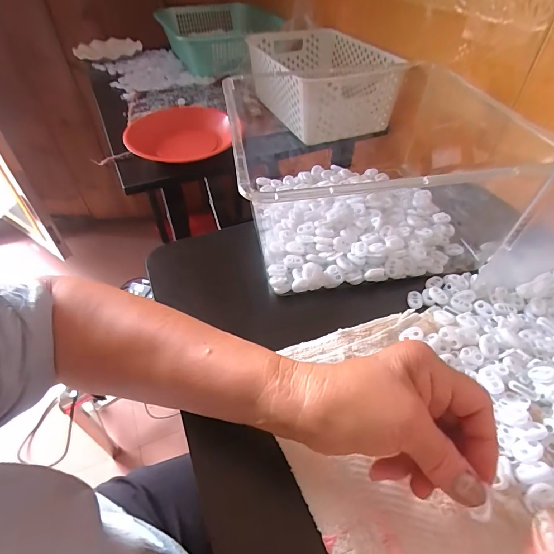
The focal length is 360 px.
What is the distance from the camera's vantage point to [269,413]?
0.220 meters

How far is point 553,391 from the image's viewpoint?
0.926 feet

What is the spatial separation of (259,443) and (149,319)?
0.165m

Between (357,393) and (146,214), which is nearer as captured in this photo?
(357,393)

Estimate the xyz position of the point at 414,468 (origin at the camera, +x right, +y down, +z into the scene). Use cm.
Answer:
(8.4, 11.8, 21.8)

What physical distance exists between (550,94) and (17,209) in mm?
1640

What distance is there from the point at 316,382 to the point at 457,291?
0.247 m

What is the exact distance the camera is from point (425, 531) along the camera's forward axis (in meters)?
0.238

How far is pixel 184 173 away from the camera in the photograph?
1.950ft

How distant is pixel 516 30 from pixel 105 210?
1564 mm

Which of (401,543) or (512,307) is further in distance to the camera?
(512,307)

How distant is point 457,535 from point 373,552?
0.060 m

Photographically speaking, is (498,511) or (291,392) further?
(498,511)

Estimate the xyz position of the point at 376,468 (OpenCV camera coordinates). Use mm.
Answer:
(63, 121, 225)

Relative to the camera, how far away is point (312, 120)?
1.969ft

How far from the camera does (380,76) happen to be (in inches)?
22.72

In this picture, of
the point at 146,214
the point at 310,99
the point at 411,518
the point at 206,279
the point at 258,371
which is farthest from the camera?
the point at 146,214

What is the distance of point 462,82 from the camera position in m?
0.492

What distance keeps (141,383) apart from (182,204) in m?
0.400

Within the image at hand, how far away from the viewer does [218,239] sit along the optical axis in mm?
442

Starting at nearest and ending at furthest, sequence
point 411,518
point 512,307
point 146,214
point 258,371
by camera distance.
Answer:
point 258,371 < point 411,518 < point 512,307 < point 146,214

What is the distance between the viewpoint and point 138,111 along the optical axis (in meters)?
0.720

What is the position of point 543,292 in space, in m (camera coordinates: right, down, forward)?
(0.274, 0.016, 0.365)
